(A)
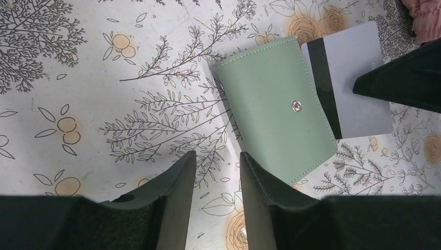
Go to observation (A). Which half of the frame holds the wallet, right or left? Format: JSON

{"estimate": "right"}

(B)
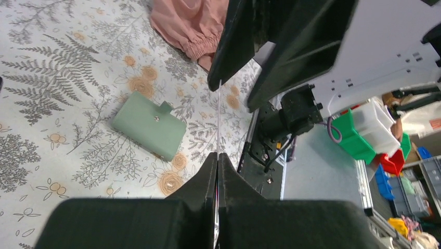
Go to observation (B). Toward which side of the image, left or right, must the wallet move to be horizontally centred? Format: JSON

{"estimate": "right"}

